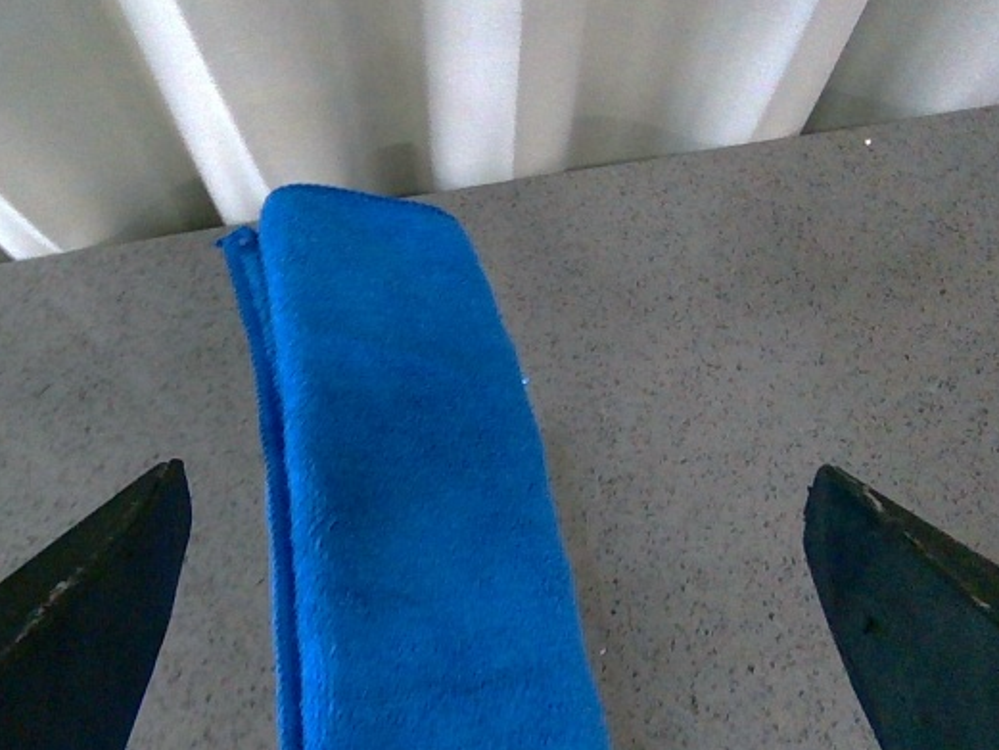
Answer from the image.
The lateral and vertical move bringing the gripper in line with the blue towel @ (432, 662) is one centimetre to the left and eleven centimetres down.
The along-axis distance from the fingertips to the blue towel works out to six centimetres.
